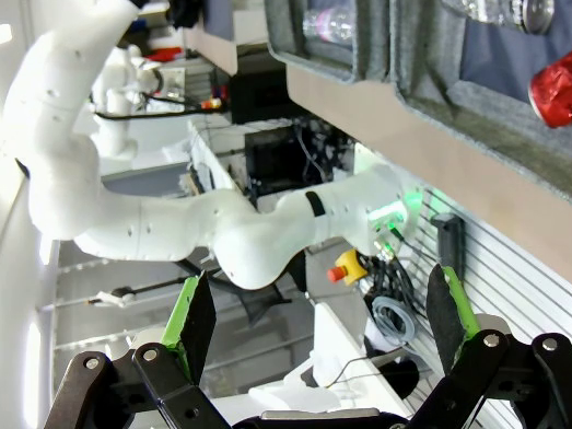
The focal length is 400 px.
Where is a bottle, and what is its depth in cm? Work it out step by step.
Position in the image: (330, 24)
Opposite edges: (325, 41), (331, 8)
Size in pixels = sqrt((331 - 325)^2 + (41 - 8)^2) = 34 px
Real size ≈ 5.0 cm
Depth = focal length * real size / size in pixels = 400 * 5.0 / 34 = 58.8 cm
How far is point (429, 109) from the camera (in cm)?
41.0
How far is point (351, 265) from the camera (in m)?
0.995
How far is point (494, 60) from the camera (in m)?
0.367
